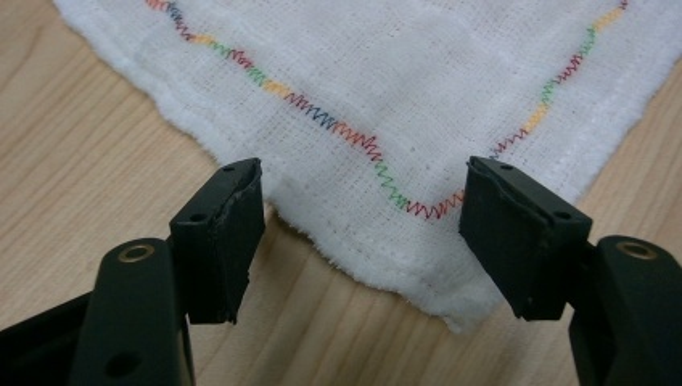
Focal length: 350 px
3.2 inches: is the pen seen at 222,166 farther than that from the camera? I don't see any pen in this image.
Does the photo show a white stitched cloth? yes
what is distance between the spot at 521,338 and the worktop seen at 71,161 My estimate is 6.0 inches.
